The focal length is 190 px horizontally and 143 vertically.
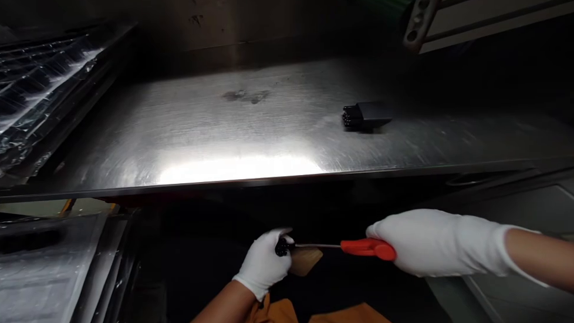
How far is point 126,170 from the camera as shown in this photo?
0.234m

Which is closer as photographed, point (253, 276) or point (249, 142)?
point (249, 142)

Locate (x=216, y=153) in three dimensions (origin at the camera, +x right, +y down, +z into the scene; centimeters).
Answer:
(-10.3, -1.6, 25.9)

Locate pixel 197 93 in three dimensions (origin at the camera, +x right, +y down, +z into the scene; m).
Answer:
(-0.187, -0.191, 0.351)

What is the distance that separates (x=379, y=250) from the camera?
0.257m

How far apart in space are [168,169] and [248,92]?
0.248 meters

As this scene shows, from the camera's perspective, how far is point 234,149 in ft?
0.869

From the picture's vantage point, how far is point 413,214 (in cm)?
27.6

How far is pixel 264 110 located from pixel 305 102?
7.3cm

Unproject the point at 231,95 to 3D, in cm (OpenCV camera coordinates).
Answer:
(-10.9, -17.5, 34.7)

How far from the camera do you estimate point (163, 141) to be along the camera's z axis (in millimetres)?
269

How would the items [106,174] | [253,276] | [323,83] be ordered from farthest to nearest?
[323,83] > [253,276] > [106,174]

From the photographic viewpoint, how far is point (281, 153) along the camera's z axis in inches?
10.40

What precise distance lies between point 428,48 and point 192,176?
0.356 m

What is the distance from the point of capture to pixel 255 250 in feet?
1.170

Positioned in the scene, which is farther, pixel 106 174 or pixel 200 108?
pixel 200 108

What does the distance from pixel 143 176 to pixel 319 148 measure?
10.01 inches

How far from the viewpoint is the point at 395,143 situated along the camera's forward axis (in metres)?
0.285

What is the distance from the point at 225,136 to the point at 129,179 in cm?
16.2

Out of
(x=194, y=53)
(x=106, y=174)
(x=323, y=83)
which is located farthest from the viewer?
(x=194, y=53)

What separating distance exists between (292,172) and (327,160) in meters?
0.051

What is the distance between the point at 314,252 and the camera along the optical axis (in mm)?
478

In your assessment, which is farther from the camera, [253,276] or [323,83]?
[323,83]
